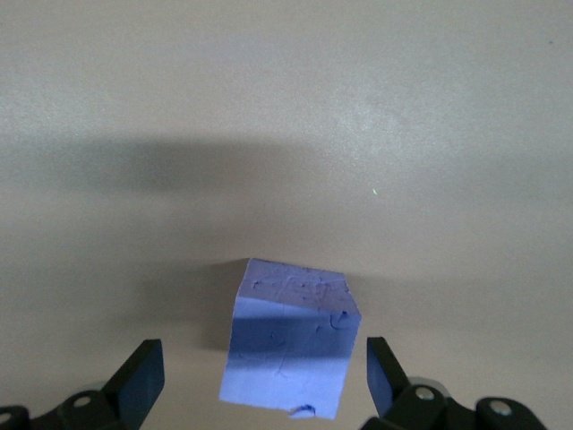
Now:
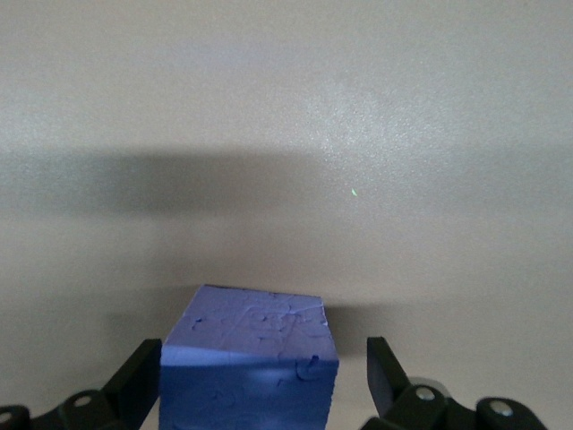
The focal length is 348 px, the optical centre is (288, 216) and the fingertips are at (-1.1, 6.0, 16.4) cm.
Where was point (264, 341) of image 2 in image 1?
[306, 300]
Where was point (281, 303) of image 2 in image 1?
[313, 275]
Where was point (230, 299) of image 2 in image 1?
[275, 270]
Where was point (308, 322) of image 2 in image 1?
[336, 290]
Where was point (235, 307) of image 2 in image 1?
[280, 276]
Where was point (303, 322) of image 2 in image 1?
[332, 289]
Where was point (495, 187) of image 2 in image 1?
[488, 192]
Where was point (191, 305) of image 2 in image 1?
[247, 271]
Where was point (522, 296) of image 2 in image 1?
[505, 280]
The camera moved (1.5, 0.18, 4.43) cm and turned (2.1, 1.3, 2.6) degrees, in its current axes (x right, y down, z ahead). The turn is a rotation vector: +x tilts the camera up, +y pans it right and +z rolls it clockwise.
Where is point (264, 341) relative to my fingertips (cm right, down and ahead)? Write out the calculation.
Same point in image 1: (306, 300)
Lens distortion: small
With the camera's turn undone = (306, 300) rotated by (-2.1, -1.3, -2.6) degrees = (302, 313)
Disparity in x = 302 − 264 = 38 px
Pixels from centre = 302 − 288 = 14 px
Depth = (focal length × move right − pixels from centre × move ahead) ÷ disparity = (348 × 1.5 − 14 × 4.43) ÷ 38 = (522 − 62.02) ÷ 38 = 459.98 ÷ 38 = 12.1 cm
Right of the camera = (x − centre x) × depth ÷ focal length = (264 − 288) × 12.1 ÷ 348 = -0.8 cm
Down from the camera = (y − centre y) × depth ÷ focal length = (341 − 216) × 12.1 ÷ 348 = 4.3 cm
From the fingertips = (right, down, depth) − fingertips = (-0.8, 4.3, 12.1) − (-1.1, 6.0, 16.4) = (0.3, -1.7, -4.3) cm
Between the fingers? no
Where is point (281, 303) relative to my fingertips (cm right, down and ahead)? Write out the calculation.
Same point in image 1: (313, 275)
Lens distortion: small
With the camera's turn undone = (313, 275) rotated by (-2.1, -1.3, -2.6) degrees = (308, 287)
Disparity in x = 308 − 281 = 27 px
Pixels from centre = 308 − 288 = 20 px
Depth = (focal length × move right − pixels from centre × move ahead) ÷ disparity = (348 × 1.5 − 20 × 4.43) ÷ 27 = (522 − 88.6) ÷ 27 = 433.4 ÷ 27 = 16.1 cm
Right of the camera = (x − centre x) × depth ÷ focal length = (281 − 288) × 16.1 ÷ 348 = -0.3 cm
Down from the camera = (y − centre y) × depth ÷ focal length = (303 − 216) × 16.1 ÷ 348 = 4.0 cm
From the fingertips = (right, down, depth) − fingertips = (-0.3, 4.0, 16.1) − (-1.1, 6.0, 16.4) = (0.8, -2.0, -0.3) cm
Between the fingers? no
